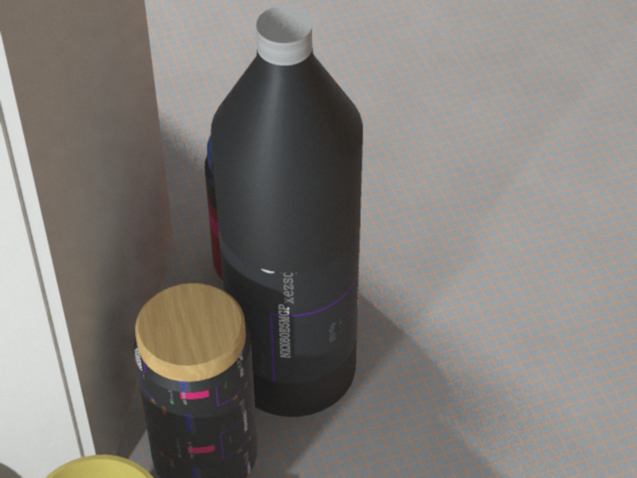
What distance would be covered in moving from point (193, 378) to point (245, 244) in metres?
0.09

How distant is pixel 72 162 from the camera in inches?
30.10

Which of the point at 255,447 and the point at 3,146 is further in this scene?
the point at 255,447

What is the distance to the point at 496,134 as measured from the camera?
45.00 inches

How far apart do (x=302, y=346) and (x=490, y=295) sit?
0.621 ft

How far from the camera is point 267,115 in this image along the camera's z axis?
2.554 feet

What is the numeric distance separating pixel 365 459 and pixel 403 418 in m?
0.04

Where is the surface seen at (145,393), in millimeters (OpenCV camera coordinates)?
(-104, 93, 858)

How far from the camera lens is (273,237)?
82.7 centimetres

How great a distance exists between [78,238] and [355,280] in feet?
0.63

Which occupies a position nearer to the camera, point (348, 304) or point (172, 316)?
point (172, 316)

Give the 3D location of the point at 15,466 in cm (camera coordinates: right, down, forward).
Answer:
(-19.3, 14.5, 90.9)

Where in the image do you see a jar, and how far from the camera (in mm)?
(197, 383), 831 mm

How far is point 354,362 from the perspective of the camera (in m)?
0.98

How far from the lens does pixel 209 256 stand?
106.1 centimetres

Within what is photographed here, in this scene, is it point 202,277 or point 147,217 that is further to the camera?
point 202,277

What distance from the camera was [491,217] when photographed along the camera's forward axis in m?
1.08

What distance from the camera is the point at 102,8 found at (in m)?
0.79
